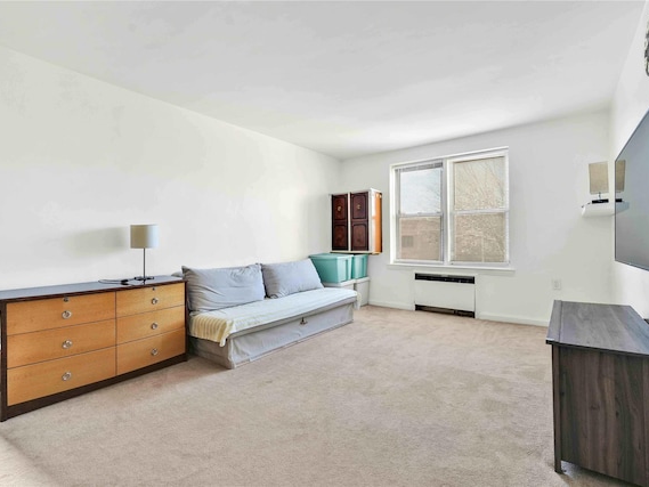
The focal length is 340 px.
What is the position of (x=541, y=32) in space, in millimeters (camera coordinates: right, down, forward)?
(1520, -1478, 2304)

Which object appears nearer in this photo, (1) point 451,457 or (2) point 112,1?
(1) point 451,457

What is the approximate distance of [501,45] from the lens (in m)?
2.45

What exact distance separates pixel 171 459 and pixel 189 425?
0.32m

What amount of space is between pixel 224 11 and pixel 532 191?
13.0 feet

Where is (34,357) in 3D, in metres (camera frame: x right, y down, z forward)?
(-1.96, 0.77, 2.34)

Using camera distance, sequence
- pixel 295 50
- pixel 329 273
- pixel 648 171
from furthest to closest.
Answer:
pixel 329 273 → pixel 295 50 → pixel 648 171

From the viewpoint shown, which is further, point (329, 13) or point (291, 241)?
point (291, 241)

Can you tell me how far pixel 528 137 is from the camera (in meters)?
4.22

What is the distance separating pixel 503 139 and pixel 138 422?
4.90 metres

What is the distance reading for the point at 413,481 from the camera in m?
1.56

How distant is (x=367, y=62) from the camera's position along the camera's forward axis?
8.86ft

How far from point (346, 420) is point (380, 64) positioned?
2674mm

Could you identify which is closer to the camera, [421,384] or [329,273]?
[421,384]

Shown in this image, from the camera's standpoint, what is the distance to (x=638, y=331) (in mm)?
1688

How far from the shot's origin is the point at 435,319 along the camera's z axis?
4.58m

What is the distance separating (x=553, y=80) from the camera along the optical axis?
3004mm

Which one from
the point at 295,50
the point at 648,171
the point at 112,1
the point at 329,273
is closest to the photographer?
the point at 648,171

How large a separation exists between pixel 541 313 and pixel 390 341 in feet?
6.84

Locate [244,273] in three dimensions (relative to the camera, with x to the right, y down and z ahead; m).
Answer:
(-0.91, 0.34, 3.90)

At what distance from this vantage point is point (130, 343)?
111 inches

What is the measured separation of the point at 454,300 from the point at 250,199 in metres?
3.19

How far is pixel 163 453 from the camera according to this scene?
184cm
